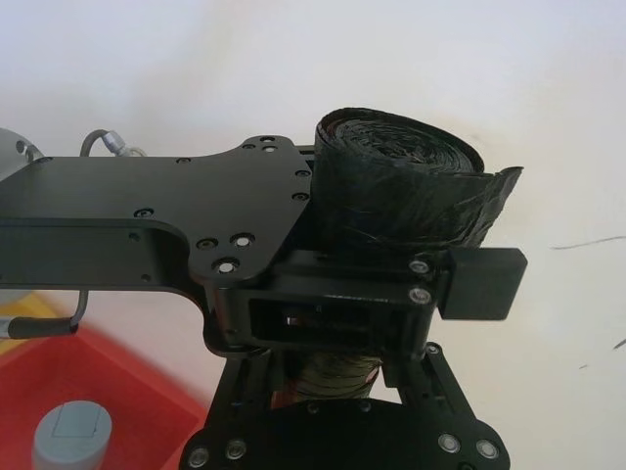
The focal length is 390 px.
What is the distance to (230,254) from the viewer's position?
9.4cm

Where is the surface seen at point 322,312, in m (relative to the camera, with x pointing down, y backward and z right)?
(0.019, -0.095, 0.002)

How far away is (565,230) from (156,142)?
30.2 centimetres

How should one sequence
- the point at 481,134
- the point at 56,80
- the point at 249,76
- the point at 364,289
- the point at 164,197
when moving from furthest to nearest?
the point at 56,80
the point at 249,76
the point at 481,134
the point at 164,197
the point at 364,289

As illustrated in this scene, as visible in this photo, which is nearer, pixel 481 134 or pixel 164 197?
pixel 164 197

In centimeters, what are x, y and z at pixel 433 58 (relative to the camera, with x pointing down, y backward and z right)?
(-10.8, -23.4, 7.3)

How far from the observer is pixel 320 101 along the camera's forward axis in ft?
0.86

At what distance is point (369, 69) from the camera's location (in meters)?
0.25

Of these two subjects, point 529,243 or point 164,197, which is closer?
point 164,197

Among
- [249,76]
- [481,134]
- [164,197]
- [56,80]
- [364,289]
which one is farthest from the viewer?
[56,80]

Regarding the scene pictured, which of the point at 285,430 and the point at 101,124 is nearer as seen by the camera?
the point at 285,430

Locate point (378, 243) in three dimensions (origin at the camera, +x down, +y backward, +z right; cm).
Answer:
(0.2, -9.8, 1.6)

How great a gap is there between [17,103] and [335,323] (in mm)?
388

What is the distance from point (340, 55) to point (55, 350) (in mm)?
369

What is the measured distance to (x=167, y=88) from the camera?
0.29m

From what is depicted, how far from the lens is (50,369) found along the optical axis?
369 mm

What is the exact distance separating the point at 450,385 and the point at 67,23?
1.190ft

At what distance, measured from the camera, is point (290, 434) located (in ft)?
0.33

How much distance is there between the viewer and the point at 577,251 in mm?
243

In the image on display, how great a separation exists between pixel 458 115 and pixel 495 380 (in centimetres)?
19.3

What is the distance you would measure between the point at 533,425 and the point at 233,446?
0.914ft

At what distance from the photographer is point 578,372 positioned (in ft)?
0.87

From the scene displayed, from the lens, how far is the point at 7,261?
4.01 inches
